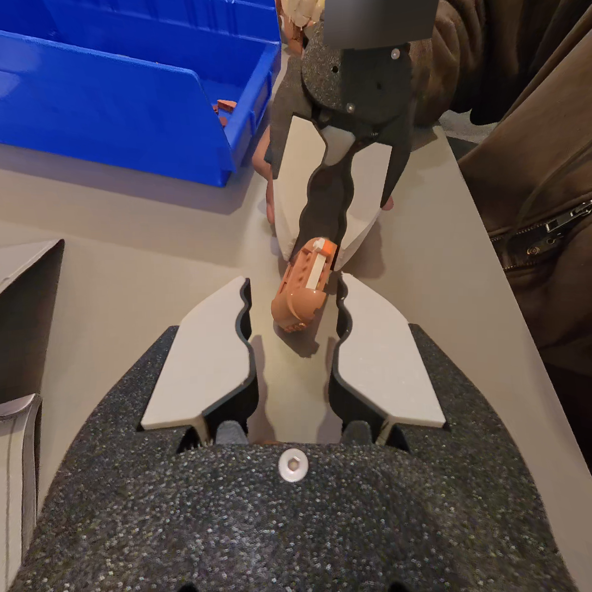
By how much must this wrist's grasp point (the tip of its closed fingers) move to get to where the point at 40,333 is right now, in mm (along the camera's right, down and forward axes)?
(-184, 37, 35)

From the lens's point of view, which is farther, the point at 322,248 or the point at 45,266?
the point at 45,266

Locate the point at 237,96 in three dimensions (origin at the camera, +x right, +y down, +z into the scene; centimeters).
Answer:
(-7.7, -25.9, 32.4)

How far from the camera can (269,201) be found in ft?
0.67

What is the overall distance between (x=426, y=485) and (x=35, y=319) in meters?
0.26

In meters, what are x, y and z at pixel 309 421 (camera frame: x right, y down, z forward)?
(0.009, 0.086, 0.170)

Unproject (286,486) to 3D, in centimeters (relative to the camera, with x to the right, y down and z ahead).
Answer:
(-0.2, 3.6, 4.7)

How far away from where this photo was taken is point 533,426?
0.18 meters

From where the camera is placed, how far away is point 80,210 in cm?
22.9

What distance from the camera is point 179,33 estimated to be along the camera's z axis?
29.9cm

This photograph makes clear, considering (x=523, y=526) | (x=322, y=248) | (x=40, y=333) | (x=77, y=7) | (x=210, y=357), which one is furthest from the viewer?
(x=77, y=7)

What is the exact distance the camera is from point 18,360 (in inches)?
6.71

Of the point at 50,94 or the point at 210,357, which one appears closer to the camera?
the point at 210,357

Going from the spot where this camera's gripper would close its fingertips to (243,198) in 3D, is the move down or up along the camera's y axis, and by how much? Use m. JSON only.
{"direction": "up", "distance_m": 0.089}

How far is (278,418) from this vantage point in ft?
0.56

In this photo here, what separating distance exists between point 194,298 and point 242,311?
0.12 m

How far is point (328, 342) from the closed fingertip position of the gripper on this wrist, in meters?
0.07

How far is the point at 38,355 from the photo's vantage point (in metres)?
0.17

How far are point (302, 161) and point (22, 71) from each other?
21.3cm

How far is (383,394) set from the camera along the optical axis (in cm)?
6.8

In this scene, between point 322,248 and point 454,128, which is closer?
point 322,248

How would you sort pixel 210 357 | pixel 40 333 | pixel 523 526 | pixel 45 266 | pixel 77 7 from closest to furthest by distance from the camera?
pixel 523 526, pixel 210 357, pixel 40 333, pixel 45 266, pixel 77 7

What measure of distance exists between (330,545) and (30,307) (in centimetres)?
25.4

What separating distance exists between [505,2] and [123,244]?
437mm

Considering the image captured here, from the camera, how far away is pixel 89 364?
0.569 feet

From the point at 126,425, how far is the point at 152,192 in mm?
250

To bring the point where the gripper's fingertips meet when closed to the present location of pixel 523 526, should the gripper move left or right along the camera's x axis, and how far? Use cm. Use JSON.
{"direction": "right", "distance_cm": 4.2}
